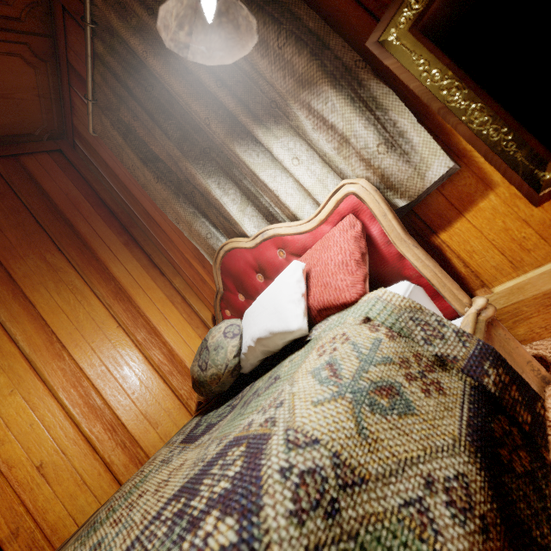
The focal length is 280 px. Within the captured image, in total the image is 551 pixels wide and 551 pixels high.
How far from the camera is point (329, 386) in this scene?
46 centimetres

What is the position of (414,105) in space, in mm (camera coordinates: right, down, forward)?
(423, -517, 838)

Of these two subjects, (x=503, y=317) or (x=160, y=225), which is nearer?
(x=503, y=317)

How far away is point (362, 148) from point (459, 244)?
0.46 m

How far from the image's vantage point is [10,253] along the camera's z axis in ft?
5.65

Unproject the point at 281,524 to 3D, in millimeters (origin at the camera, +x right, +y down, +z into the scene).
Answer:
(7, 277, 307)

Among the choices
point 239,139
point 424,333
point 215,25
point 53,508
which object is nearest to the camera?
point 424,333

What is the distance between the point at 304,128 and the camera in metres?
1.00

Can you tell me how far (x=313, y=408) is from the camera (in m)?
0.42

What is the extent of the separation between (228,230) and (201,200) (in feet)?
0.80

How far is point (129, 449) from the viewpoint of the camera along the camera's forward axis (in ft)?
4.95

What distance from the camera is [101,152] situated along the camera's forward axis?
2.10 meters

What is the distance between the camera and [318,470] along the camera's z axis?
0.35 m

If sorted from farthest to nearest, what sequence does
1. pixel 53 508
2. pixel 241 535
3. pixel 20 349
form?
pixel 20 349, pixel 53 508, pixel 241 535

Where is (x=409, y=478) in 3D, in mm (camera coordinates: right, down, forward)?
(181, 274, 372)

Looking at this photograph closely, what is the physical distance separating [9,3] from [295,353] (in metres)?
2.47

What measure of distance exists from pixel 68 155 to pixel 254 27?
2.36 m

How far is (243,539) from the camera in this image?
0.30m

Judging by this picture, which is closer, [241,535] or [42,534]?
[241,535]

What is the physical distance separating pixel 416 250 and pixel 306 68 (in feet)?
2.13

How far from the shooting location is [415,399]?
1.51ft

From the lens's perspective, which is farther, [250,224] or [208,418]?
[250,224]

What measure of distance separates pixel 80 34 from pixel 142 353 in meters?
1.96
